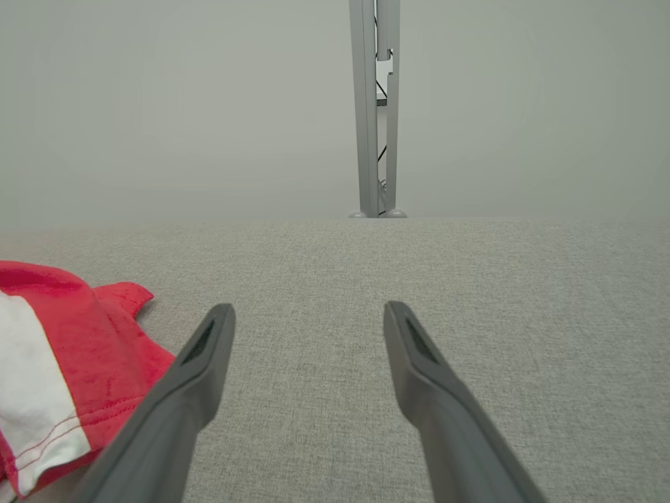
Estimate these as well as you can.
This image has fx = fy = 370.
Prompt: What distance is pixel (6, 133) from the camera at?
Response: approx. 29.0 inches

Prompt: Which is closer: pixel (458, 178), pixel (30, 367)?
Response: pixel (30, 367)

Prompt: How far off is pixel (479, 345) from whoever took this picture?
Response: approx. 9.0 inches

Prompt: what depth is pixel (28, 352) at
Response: approx. 6.1 inches

